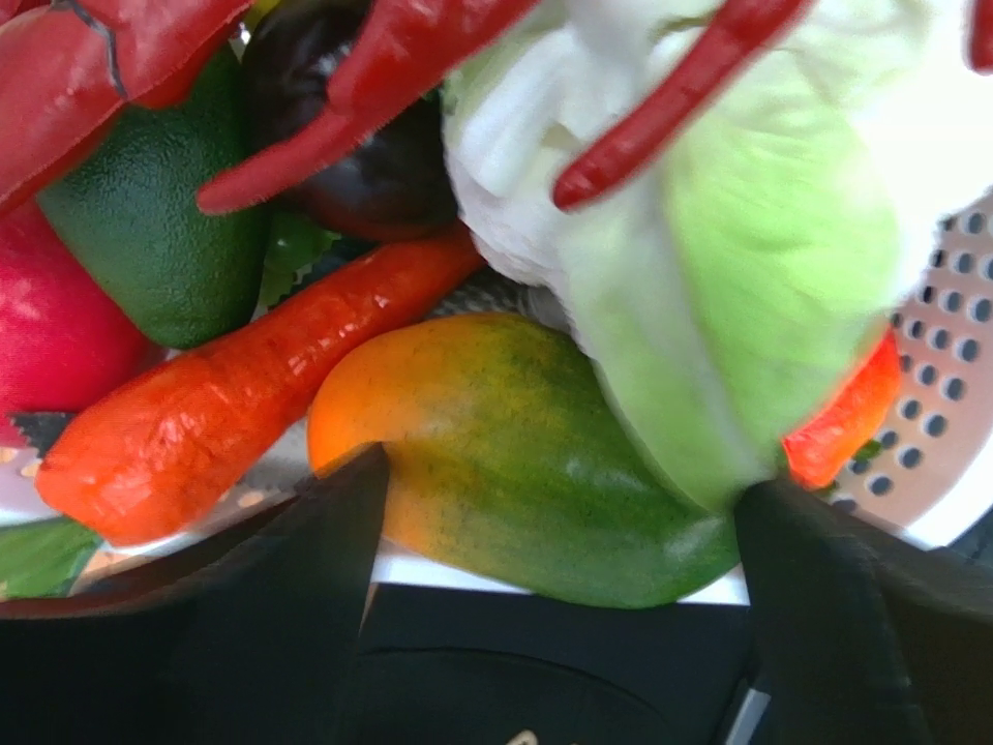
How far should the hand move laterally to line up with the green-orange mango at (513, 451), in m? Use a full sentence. In the left-right direction, the green-orange mango at (513, 451) is displaced from the claw by 0.010 m left.
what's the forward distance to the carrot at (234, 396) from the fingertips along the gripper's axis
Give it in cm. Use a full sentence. The carrot at (234, 396) lies ahead of the gripper tips, along the gripper axis, by 2.3 cm.
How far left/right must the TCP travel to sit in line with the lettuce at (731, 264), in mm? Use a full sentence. Centering the tool tip on the lettuce at (731, 264) calls for a sideways translation of 24 mm right.
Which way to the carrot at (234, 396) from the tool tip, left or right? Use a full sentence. Compared with the jaws, the carrot at (234, 396) is off to the left.
